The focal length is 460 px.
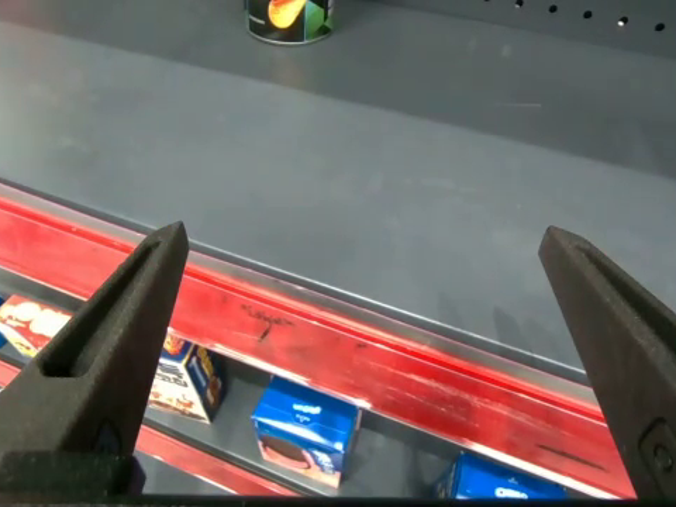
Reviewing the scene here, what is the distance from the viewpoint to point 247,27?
13.38 inches

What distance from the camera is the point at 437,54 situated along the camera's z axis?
12.90 inches

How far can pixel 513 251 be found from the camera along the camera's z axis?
0.712 ft

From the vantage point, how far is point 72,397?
0.070m

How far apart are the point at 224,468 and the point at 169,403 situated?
0.101m

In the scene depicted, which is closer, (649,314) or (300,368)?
(649,314)

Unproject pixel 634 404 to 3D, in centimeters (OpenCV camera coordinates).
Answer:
(5.5, 2.8, 8.6)

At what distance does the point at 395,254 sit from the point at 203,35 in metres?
0.230

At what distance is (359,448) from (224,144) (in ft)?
1.395

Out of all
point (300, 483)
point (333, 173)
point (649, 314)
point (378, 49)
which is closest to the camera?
point (649, 314)

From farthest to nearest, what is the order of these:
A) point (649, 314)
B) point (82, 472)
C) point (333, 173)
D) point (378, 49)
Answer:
point (378, 49) > point (333, 173) > point (649, 314) > point (82, 472)

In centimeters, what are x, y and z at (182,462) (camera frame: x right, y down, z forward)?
(-19.9, 26.7, 58.6)

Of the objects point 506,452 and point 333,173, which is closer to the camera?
point 506,452

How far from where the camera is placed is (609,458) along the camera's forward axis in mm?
180

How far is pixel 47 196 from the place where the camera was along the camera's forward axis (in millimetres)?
227

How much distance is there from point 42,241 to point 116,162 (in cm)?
5.4

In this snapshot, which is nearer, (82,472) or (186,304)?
(82,472)

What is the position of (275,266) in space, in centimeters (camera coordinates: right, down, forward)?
(-2.8, 0.6, 20.7)

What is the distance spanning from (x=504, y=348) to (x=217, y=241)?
0.134 m

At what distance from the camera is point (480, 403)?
18.7cm

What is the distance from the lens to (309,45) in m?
0.329

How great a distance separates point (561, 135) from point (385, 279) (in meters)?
0.153

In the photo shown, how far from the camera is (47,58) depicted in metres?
0.305
